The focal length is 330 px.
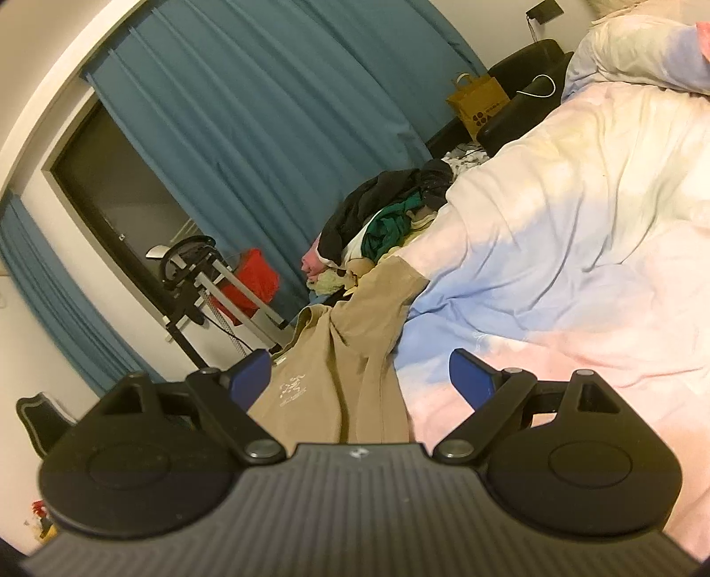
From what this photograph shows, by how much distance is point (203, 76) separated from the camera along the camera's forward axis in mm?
1299

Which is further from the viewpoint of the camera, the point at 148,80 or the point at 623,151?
the point at 148,80

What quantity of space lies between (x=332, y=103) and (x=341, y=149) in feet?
0.766

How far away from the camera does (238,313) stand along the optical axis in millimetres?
1106

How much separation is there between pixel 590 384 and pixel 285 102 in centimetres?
164.9

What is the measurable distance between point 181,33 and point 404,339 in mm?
1873

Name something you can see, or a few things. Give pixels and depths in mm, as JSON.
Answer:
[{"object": "cardboard bag", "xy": [479, 107], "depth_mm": 1293}]

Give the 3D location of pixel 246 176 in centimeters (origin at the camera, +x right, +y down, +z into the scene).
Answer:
(-54.8, -47.8, 146.1)

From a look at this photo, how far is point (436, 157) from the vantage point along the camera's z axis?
153.1cm

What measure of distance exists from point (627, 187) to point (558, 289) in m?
0.183

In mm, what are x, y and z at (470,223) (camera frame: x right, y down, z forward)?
(173, -86, 508)

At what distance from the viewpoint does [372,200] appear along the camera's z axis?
1.191 metres

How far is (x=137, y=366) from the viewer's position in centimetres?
153.7

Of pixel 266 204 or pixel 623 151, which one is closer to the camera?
pixel 623 151

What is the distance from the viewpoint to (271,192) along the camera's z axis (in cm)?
151.0

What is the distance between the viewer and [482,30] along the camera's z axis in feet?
4.183

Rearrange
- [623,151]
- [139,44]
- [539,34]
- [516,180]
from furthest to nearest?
[139,44]
[539,34]
[516,180]
[623,151]

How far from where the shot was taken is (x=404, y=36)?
141.1cm
